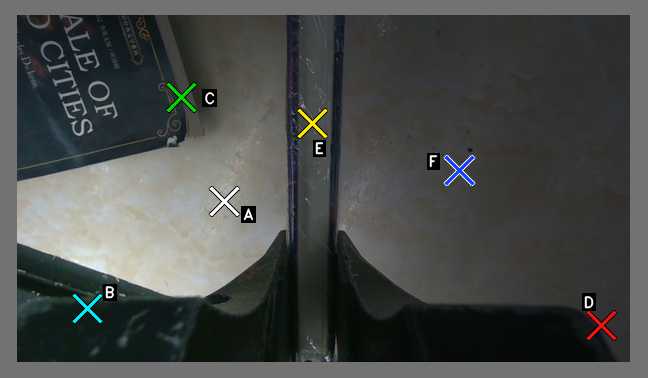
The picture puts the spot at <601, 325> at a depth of 0.32 m.
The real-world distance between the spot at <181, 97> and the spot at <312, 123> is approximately 0.14 m.
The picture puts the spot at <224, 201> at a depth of 0.27 m.
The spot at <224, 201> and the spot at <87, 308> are 0.24 m apart.
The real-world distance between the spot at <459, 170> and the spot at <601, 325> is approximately 0.24 m.
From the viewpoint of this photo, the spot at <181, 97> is 0.20 m away.
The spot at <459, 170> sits 0.27 m from the camera.
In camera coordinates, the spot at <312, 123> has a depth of 0.10 m.
